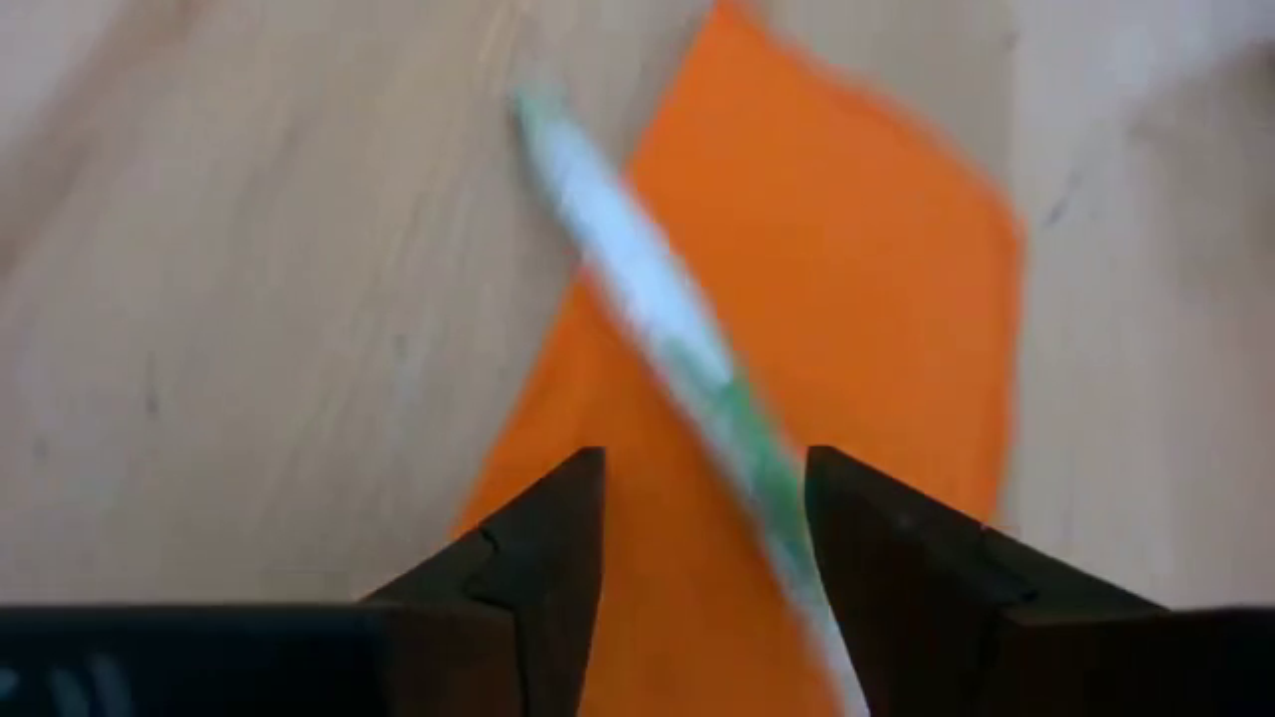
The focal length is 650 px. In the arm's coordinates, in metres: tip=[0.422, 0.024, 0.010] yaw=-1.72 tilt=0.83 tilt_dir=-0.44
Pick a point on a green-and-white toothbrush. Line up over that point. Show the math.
Green-and-white toothbrush: at (660, 321)
Where the gripper would land: (681, 484)
Gap right in the picture ≈ -0.005 m
Gap up in the picture ≈ 0.029 m
Picture right, in the arm's axes = (cos(yaw), sin(yaw)) = (cos(-1.72), sin(-1.72)) = (-0.149, -0.989)
Picture up, in the arm's axes = (-sin(yaw), cos(yaw)) = (0.989, -0.149)
Move = gap right * picture right + gap up * picture up = -0.005 * (-0.149, -0.989) + 0.029 * (0.989, -0.149) = (0.029, 0.001) m
Target = tip + move = (0.422, 0.024) + (0.029, 0.001) = (0.451, 0.025) m
Length of the move = sqrt(0.029^2 + 0.001^2) = 0.029 m
Lined up to begin with (within 0.02 m)? 0.029 >= 0.02, so no
